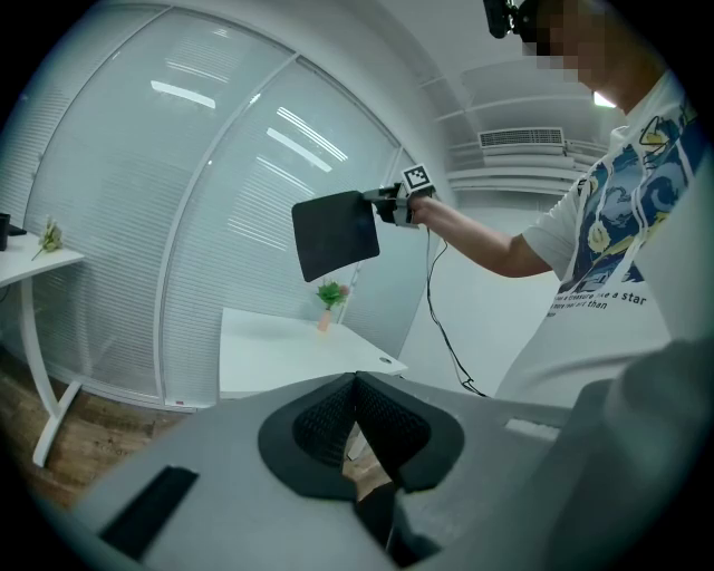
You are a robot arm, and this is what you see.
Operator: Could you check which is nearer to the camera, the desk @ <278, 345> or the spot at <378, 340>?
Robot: desk @ <278, 345>
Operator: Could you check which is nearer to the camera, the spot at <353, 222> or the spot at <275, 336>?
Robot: spot at <353, 222>
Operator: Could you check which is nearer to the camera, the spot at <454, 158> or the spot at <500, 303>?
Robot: spot at <500, 303>
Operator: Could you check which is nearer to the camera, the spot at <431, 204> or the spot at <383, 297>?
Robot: spot at <431, 204>
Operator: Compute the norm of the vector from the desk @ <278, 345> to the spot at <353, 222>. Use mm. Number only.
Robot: 551
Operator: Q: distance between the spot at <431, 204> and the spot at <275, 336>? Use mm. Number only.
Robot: 769
